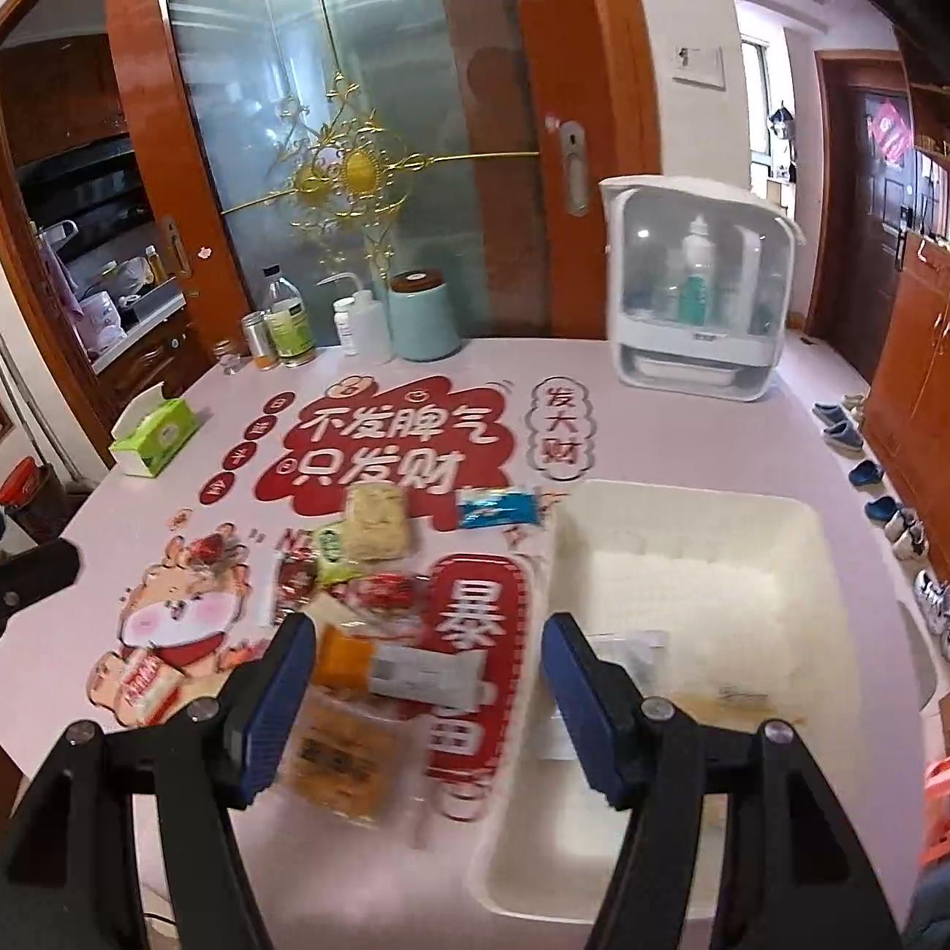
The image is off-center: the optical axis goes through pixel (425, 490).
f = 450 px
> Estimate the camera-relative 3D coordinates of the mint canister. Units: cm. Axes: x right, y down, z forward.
[-0.8, -28.6, 64.6]
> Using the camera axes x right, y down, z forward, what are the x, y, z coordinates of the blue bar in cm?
[6.6, 0.4, 43.1]
